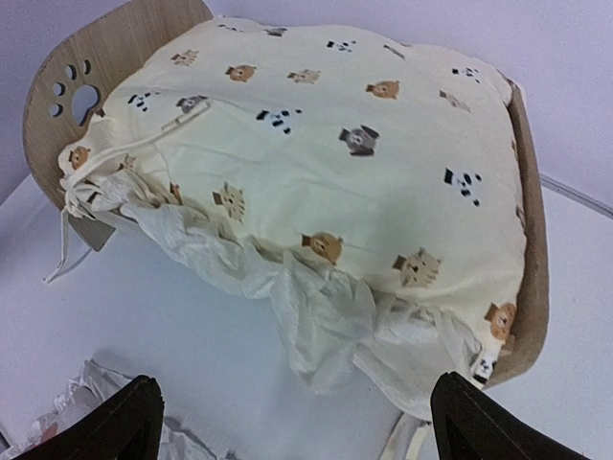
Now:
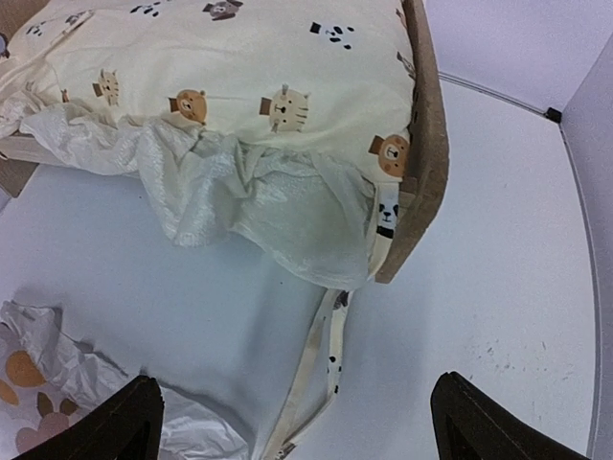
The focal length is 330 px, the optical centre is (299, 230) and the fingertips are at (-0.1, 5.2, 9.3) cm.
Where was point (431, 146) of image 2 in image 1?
[535, 317]
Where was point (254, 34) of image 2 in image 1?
[393, 182]
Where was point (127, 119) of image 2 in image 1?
[251, 239]
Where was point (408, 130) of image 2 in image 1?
[517, 294]
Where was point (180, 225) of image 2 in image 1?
[316, 374]
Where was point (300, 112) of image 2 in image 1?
[430, 273]
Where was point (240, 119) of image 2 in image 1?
[373, 268]
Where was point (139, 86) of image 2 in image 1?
[269, 212]
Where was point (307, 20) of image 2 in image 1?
[441, 165]
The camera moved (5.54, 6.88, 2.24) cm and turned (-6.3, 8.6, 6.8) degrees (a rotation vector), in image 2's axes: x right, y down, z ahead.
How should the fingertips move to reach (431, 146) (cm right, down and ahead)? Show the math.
In image 1: (535, 317)
Lens distortion: too large to triangulate
Depth by eye ≈ 18.1 cm
Right of the camera ≈ 7.8 cm
Down from the camera ≈ -5.0 cm
Offset = (right, down, depth) - fingertips = (7.8, -5.0, 18.1) - (-0.1, 5.2, 9.3) = (7.9, -10.2, 8.8) cm
Is that point where the fingertips would close? no
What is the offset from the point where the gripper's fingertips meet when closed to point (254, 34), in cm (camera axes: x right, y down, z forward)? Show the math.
In image 1: (393, 182)
Lens distortion: too large to triangulate
Depth by eye ≈ 19.2 cm
Right of the camera ≈ -3.0 cm
Down from the camera ≈ -13.0 cm
Offset = (right, down, depth) - fingertips = (-3.0, -13.0, 19.2) - (-0.1, 5.2, 9.3) = (-2.9, -18.2, 9.9) cm
Is that point where the fingertips would close? no
